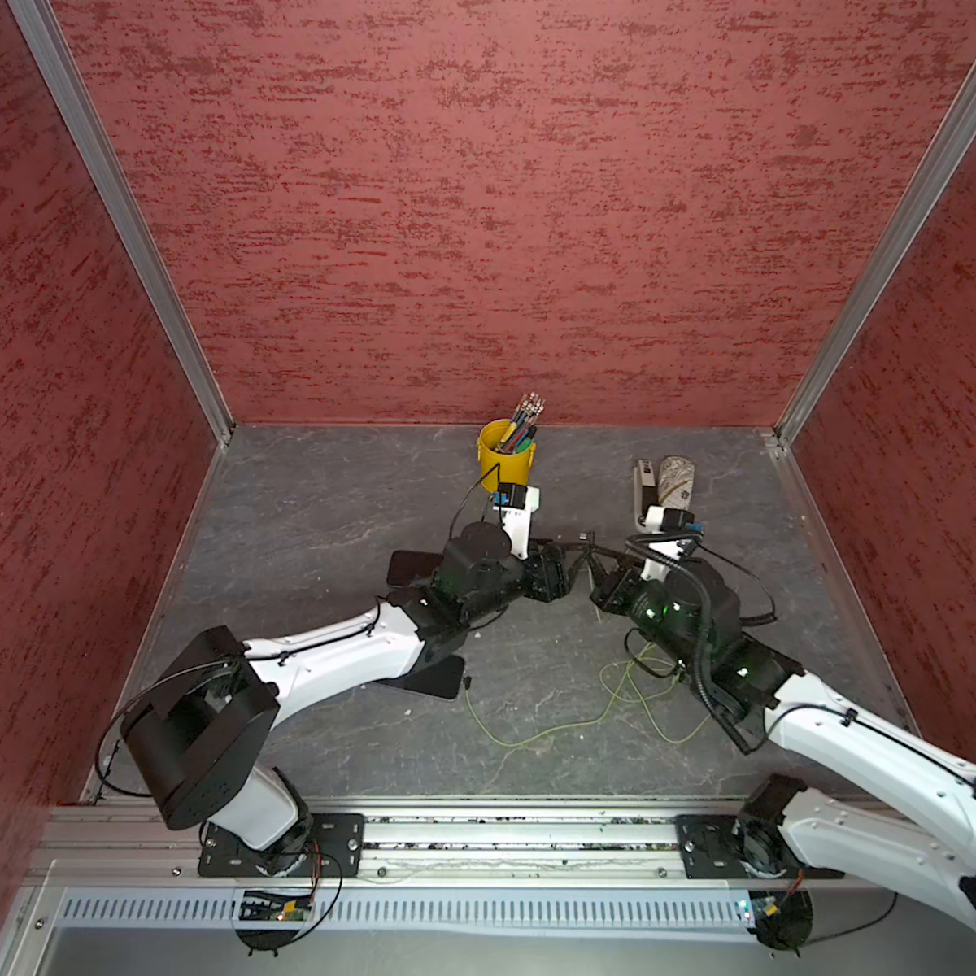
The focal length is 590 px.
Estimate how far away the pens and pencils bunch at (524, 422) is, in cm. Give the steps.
Real span ≈ 11.5 cm
Edges: (511, 451), (537, 392)
Span in the image = √((537 - 511)² + (451 - 392)²) = 64 px
Depth = focal length · real span / span in the image = 590 · 11.5 / 64 = 106.0 cm
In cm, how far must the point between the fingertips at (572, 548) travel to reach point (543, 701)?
25.2
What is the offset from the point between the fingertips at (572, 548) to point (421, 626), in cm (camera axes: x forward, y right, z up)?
-19.3, -18.5, -5.9
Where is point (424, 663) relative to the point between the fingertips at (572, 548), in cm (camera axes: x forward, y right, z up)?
-17.6, -18.4, -10.2
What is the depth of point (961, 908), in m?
0.471
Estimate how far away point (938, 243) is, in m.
0.870
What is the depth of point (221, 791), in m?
0.455
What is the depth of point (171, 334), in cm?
106.3
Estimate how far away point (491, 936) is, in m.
0.710
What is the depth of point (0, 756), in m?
0.692
